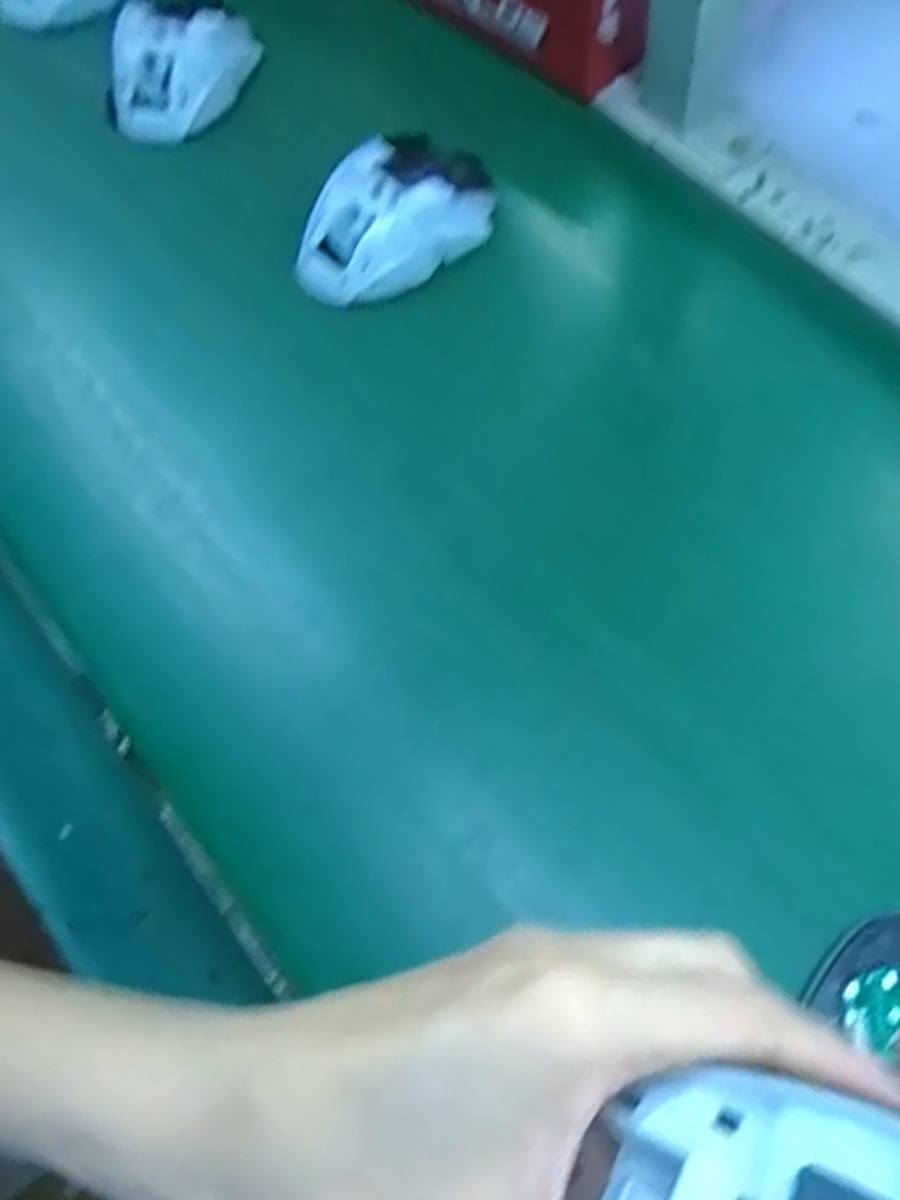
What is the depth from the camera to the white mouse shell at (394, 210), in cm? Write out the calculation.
Edges: (305, 223), (494, 223)
Actual span across the view ≈ 9.5 cm
Span in pixels = 494 - 305 = 189 px
Focal length ≈ 960 px
Distance from the camera = focal length × actual span / span in pixels = 960 × 9.5 / 189 = 48.3 cm
